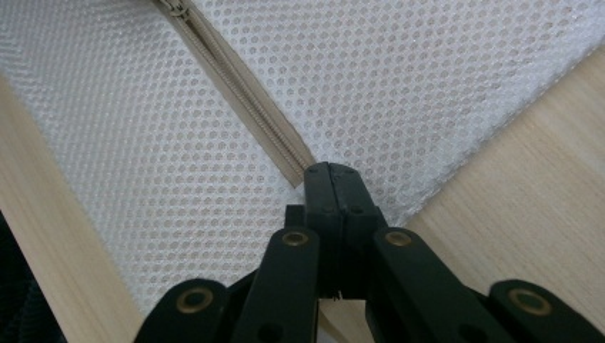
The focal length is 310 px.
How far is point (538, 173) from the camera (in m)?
0.10
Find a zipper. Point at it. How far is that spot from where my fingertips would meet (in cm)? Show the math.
Where the fingertips would meet: at (326, 189), depth ≈ 11.2 cm
Zipper: at (244, 93), depth ≈ 12.3 cm
Ahead = object depth - fingertip depth = 12.3 - 11.2 = 1.1 cm
Right of the fingertips ≈ -3.2 cm
Down from the fingertips ≈ -3.7 cm
Straight-line distance = sqrt(ahead^2 + right^2 + down^2) = sqrt(1.1^2 + (-3.2)^2 + (-3.7)^2) = 5.0 cm
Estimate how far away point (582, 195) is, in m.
0.10
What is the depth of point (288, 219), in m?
0.08
